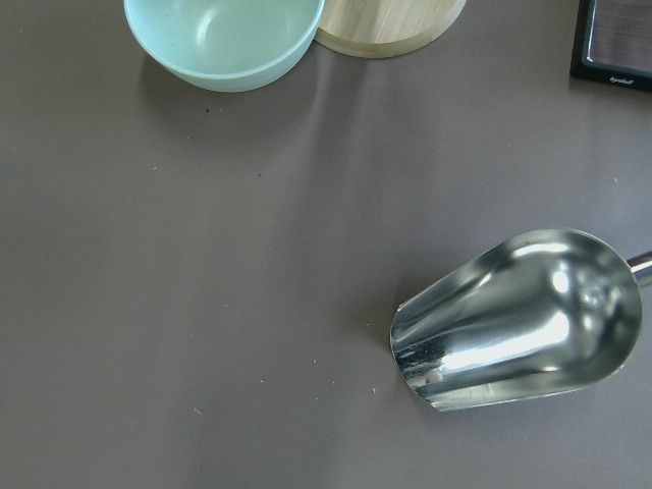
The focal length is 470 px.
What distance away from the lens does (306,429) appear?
311mm

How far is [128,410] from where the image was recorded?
0.32 m

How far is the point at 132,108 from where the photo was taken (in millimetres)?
359

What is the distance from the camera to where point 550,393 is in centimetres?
28.9

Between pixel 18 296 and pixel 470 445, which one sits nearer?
pixel 470 445

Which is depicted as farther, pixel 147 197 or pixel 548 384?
pixel 147 197

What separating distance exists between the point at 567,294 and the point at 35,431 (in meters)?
0.36

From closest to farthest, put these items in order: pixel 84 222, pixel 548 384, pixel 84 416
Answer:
1. pixel 548 384
2. pixel 84 416
3. pixel 84 222

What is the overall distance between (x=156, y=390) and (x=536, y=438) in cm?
25.3

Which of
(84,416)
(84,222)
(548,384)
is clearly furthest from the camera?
(84,222)

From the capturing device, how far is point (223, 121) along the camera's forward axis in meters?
0.35

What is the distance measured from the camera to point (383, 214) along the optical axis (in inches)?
13.26

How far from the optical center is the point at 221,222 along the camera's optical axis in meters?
0.34

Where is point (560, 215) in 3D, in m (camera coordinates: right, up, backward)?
(0.165, 0.019, -0.333)

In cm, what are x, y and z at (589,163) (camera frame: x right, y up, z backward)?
(18.9, 5.7, -33.9)

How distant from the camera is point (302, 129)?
0.35 m

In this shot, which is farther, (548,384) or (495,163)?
(495,163)

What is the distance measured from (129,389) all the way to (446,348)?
21.4cm

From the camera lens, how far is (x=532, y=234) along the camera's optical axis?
0.29 m

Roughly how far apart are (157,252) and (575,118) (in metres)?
0.32

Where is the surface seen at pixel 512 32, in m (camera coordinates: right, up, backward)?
(0.142, 0.162, -0.360)

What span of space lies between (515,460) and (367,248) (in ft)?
0.55

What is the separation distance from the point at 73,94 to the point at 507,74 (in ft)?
1.09
